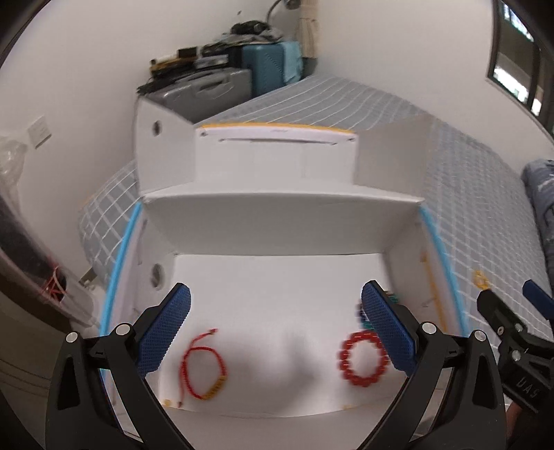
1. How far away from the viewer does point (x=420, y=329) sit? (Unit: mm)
Point (x=420, y=329) sits about 62 mm away.
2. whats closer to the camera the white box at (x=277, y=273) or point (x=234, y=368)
Pretty sure it's point (x=234, y=368).
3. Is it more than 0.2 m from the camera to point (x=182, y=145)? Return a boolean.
true
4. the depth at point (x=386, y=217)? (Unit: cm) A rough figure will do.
24 cm or so.
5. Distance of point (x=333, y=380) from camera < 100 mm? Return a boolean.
false
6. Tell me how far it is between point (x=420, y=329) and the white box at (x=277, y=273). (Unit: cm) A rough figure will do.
Around 23 cm.
